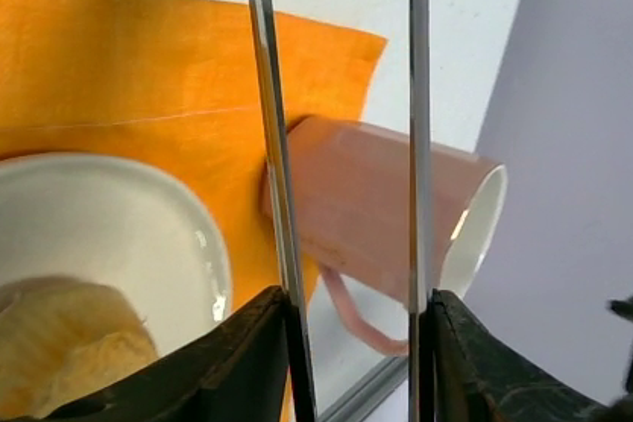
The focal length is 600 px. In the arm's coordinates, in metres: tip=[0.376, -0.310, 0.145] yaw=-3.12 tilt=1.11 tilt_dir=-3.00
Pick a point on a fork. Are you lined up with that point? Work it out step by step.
Fork: at (305, 404)
Spot straight below the gripper: (46, 176)
Error right in the picture ≈ -0.026 m (measured in the arm's xy plane; from this camera angle, the point appears right of the landing spot)
Error up in the picture ≈ -0.007 m
Picture right, in the arm's axes = (cos(yaw), sin(yaw)) = (cos(-3.12), sin(-3.12)) = (-1.000, -0.022)
Picture up, in the arm's axes = (-sin(yaw), cos(yaw)) = (0.022, -1.000)
Move = error right * picture right + error up * picture up = -0.026 * (-1.000, -0.022) + (-0.007) * (0.022, -1.000) = (0.026, 0.008) m
Target = tip + move = (0.376, -0.310) + (0.026, 0.008) = (0.402, -0.302) m
Distance to move = sqrt(0.026^2 + 0.008^2) = 0.027 m
Lined up (within 0.02 m)? 0.027 >= 0.02, so no
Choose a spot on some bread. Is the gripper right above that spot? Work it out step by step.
Bread: at (66, 339)
Spot straight below the gripper: (46, 176)
Error right in the picture ≈ -0.031 m (measured in the arm's xy plane; from this camera angle, the point appears right of the landing spot)
Error up in the picture ≈ -0.032 m
Picture right, in the arm's axes = (cos(yaw), sin(yaw)) = (cos(-3.12), sin(-3.12)) = (-1.000, -0.022)
Picture up, in the arm's axes = (-sin(yaw), cos(yaw)) = (0.022, -1.000)
Move = error right * picture right + error up * picture up = -0.031 * (-1.000, -0.022) + (-0.032) * (0.022, -1.000) = (0.030, 0.033) m
Target = tip + move = (0.376, -0.310) + (0.030, 0.033) = (0.406, -0.277) m
Distance to move = sqrt(0.030^2 + 0.033^2) = 0.045 m
Lined up (within 0.02 m)? 0.045 >= 0.02, so no
